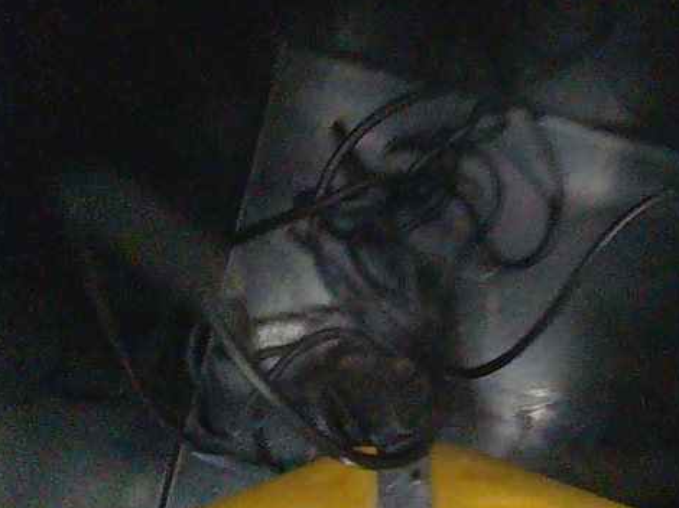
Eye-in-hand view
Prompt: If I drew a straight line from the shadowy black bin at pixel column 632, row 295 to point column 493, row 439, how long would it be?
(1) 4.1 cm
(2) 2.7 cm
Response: 1

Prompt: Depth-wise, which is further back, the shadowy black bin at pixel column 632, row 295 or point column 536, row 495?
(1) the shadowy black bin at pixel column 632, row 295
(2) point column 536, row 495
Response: 1

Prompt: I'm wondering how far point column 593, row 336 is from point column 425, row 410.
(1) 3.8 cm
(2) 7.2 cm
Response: 1

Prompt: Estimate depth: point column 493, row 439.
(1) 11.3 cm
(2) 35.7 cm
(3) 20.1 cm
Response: 1

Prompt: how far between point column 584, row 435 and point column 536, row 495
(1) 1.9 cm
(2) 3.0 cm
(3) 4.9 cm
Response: 3

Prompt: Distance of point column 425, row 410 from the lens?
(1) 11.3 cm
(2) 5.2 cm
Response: 1

